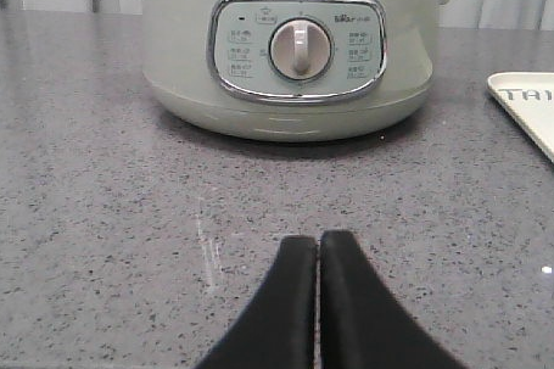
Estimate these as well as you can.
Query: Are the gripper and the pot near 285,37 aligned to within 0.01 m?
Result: No.
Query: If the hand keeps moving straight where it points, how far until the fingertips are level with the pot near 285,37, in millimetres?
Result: 279
